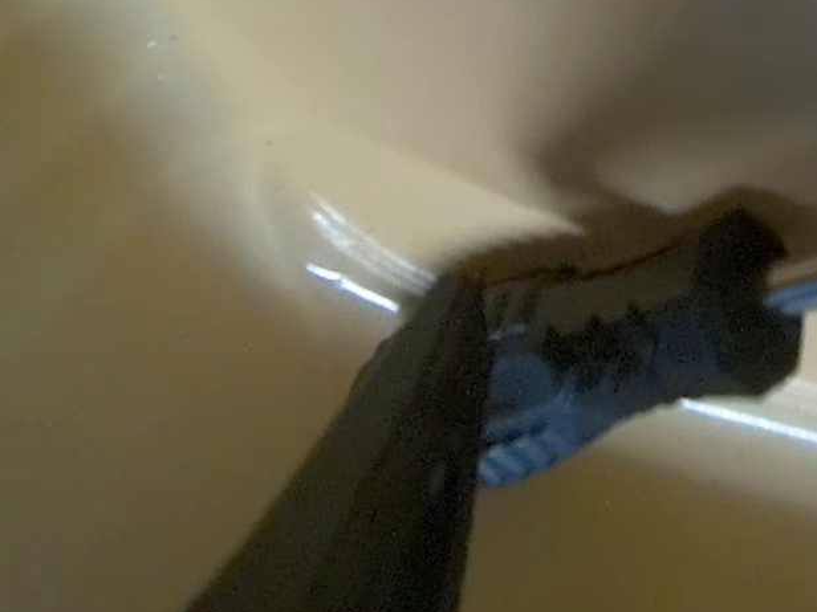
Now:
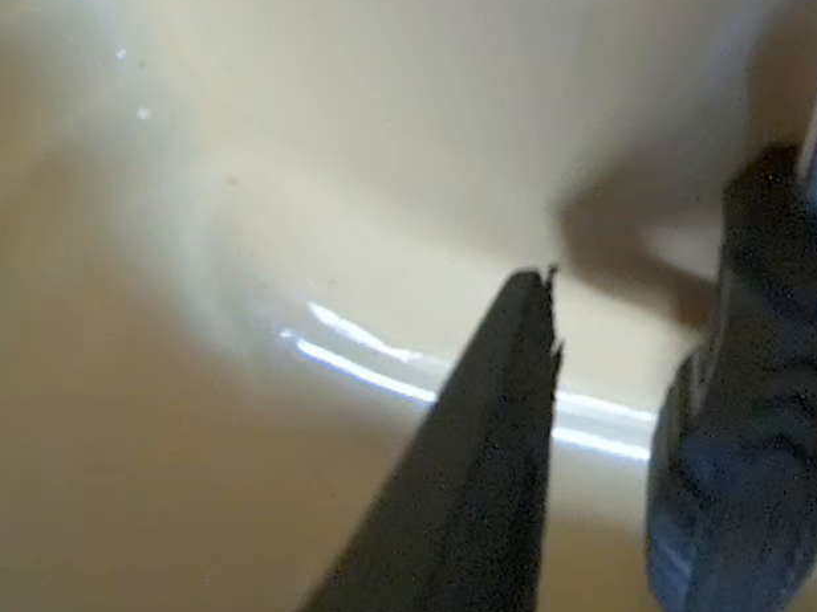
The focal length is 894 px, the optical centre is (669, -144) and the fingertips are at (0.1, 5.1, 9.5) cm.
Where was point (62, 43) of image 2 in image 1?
[98, 24]
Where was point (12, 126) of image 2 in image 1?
[58, 102]
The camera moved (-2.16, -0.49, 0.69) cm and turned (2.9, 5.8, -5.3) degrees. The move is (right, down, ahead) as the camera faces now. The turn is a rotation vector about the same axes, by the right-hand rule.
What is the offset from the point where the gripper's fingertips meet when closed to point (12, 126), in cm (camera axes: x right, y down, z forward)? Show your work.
Same point in image 1: (58, 102)
Lens distortion: small
Without the rotation = (58, 102) rotated by (-2.9, -5.8, 5.3) degrees = (-121, 106)
Shift in x = -121 - 12 = -133 px
Pixels from centre = -121 - 669 = -790 px
Depth = (focal length × move right - pixels from centre × move ahead) / shift = (894 × (-2.16) - (-790) × 0.69) / (-133) = (-1931.04 - (-545.1)) / (-133) = -1385.94 / (-133) = 10.4 cm
Right of the camera ≈ -7.7 cm
Down from the camera ≈ 2.9 cm
From the fingertips = (right, down, depth) - fingertips = (-7.7, 2.9, 10.4) - (0.1, 5.1, 9.5) = (-7.8, -2.2, 0.9) cm
Between the fingers? no
